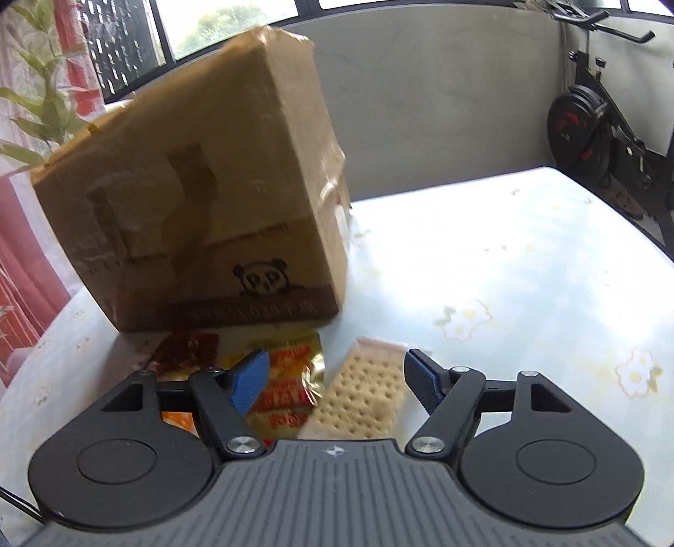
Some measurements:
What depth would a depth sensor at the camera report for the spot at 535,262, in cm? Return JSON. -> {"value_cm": 25.2}
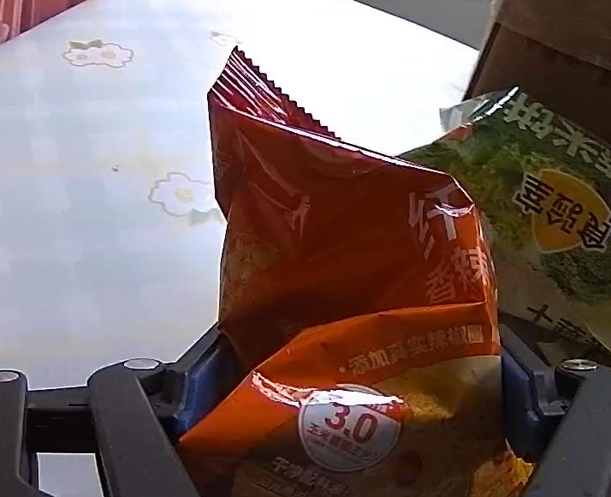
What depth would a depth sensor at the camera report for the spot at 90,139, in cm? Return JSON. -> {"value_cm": 32.1}
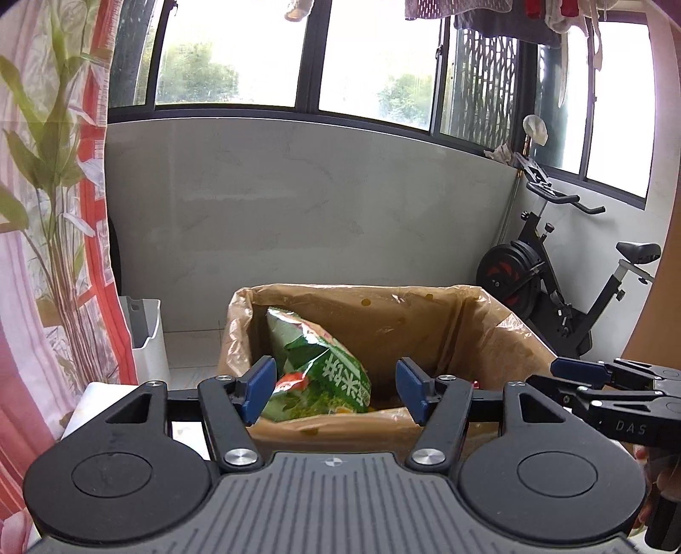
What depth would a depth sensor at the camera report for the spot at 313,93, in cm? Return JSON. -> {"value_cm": 130.5}
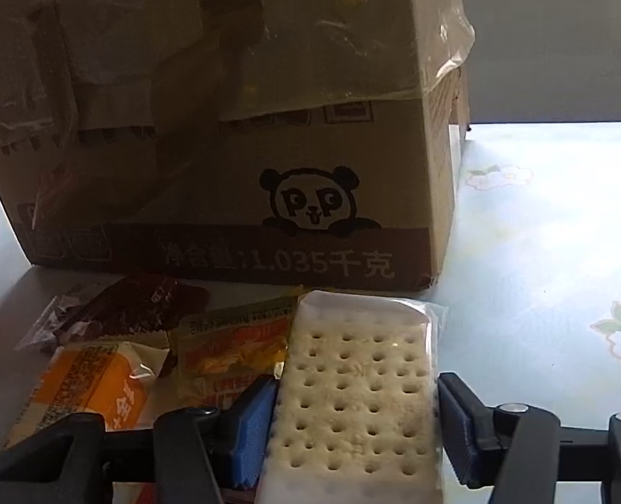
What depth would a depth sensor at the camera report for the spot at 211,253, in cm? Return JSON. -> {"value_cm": 27.7}
